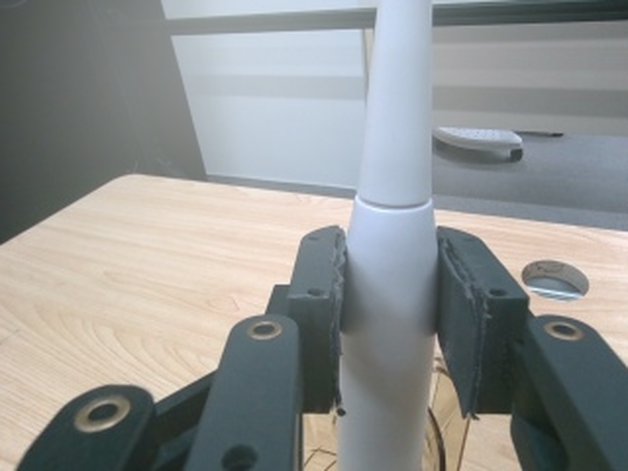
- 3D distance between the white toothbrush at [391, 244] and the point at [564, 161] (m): 1.79
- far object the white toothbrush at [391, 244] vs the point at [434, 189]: point at [434, 189]
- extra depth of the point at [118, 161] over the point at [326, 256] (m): 1.33
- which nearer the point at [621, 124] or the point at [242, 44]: point at [621, 124]
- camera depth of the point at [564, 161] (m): 1.58
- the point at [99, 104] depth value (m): 1.32
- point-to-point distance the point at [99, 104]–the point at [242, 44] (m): 0.47
